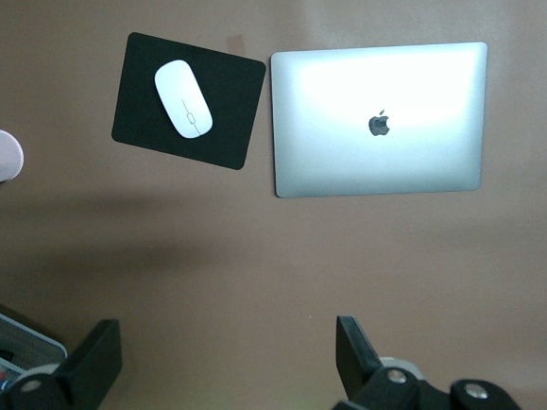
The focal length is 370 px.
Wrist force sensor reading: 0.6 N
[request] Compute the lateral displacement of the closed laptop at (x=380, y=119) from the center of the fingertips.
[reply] Just about 192 millimeters to the right.
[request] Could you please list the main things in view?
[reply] laptop, mouse, mouse pad, gripper fingers, pale round object, grey object at the corner
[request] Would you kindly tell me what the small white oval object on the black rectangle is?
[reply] a computer mouse
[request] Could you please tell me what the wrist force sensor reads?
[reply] 0.6 N
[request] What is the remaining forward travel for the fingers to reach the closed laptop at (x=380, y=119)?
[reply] Approx. 374 millimeters.
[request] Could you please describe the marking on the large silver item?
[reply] It has a dark apple-shaped logo with a bite taken out of it.
